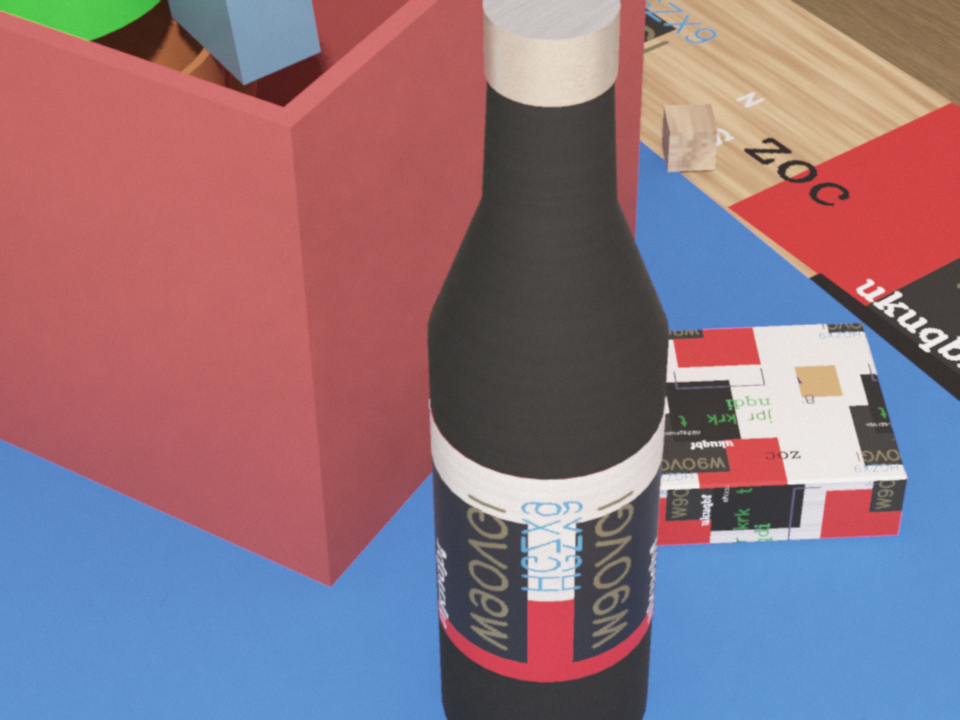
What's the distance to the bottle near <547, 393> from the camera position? 49.2 centimeters
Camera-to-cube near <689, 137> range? 79.0 centimeters
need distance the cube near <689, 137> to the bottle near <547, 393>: 31.8 centimeters
